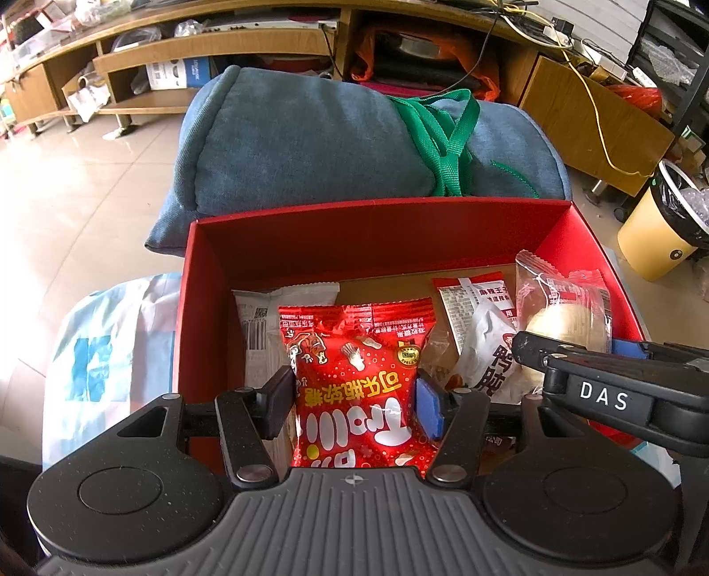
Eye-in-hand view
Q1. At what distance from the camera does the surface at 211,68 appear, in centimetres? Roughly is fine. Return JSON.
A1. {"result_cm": 65}

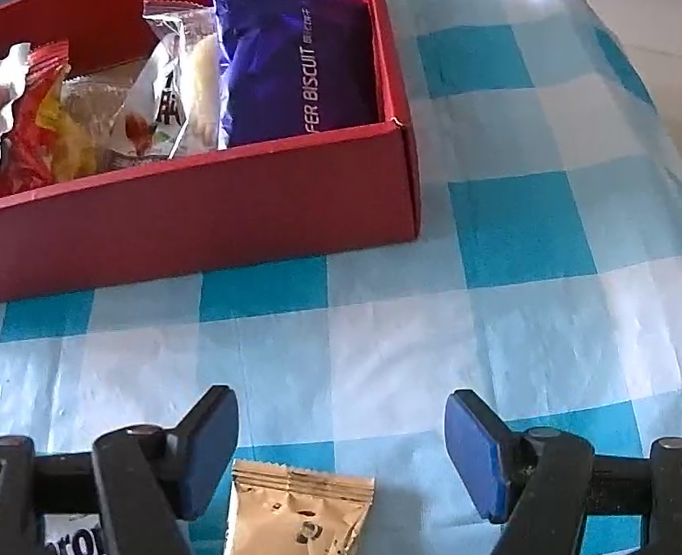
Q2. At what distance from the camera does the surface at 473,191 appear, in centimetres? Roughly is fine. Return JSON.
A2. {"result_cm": 27}

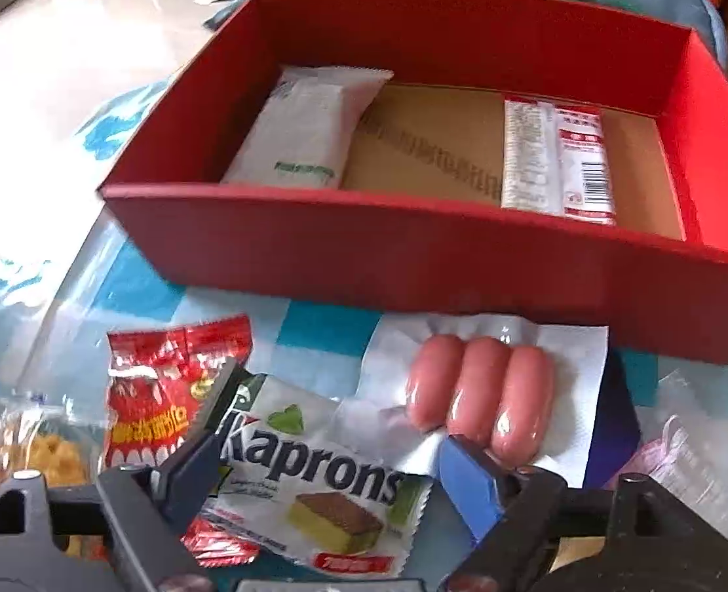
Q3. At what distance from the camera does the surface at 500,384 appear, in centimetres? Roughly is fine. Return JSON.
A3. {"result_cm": 17}

